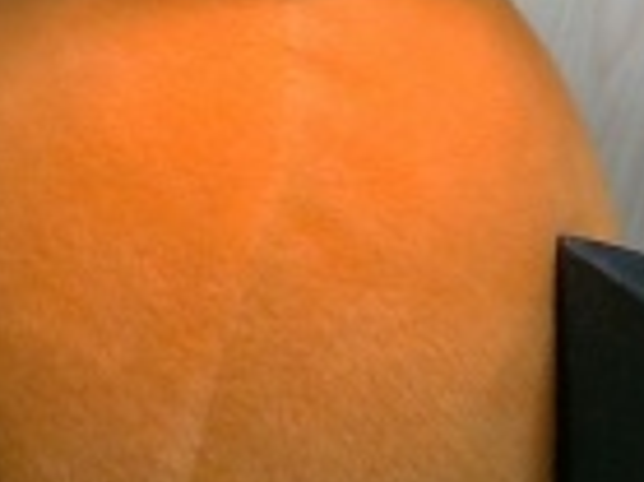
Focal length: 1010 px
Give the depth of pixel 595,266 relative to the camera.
Roughly 93 mm from the viewpoint.
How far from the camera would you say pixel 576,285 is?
About 96 mm.
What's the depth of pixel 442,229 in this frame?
88 mm, roughly.
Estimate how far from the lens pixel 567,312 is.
Close to 97 mm.
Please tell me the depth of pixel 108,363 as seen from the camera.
78 mm from the camera.
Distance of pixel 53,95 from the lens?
About 82 mm.
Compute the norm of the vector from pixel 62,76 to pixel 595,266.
I'd say 49 mm.
